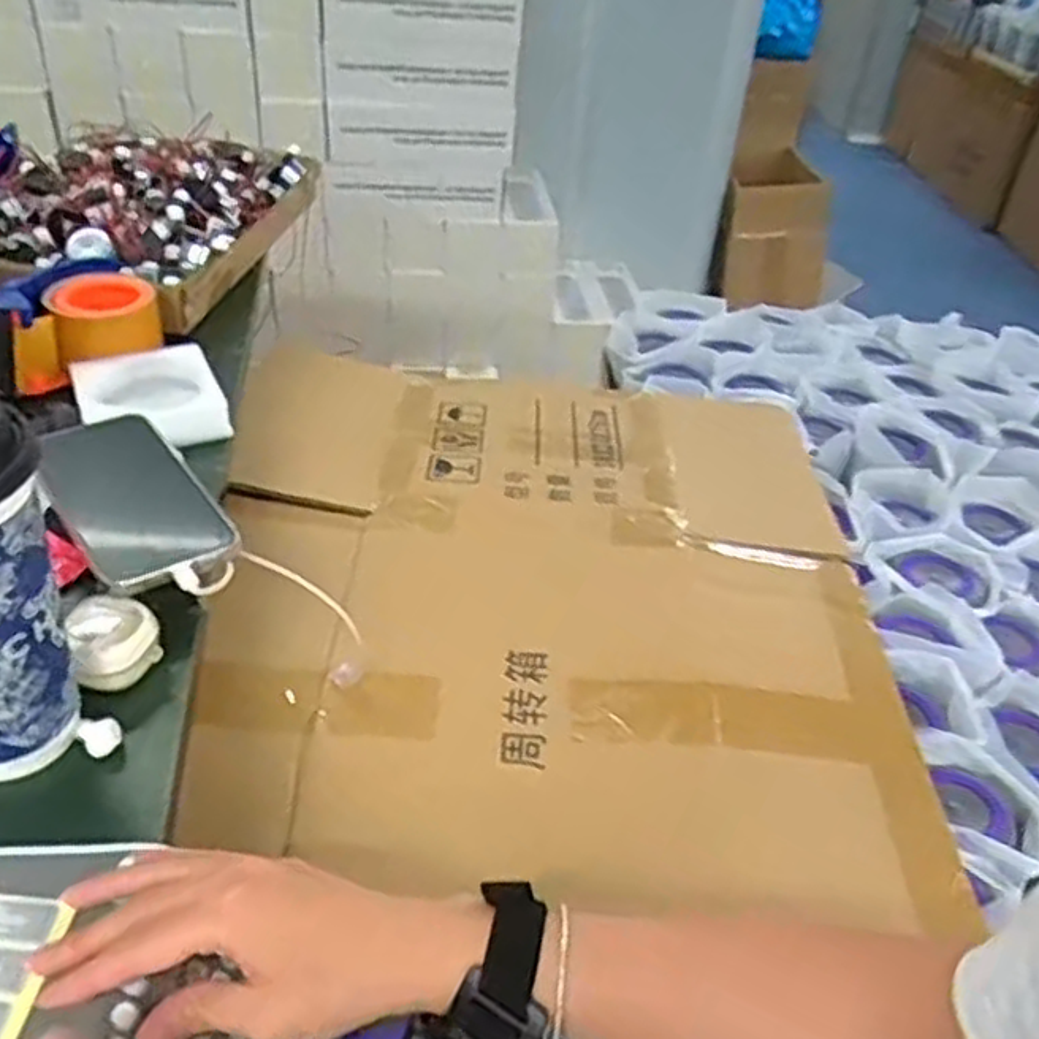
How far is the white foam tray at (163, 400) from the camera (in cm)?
72.5
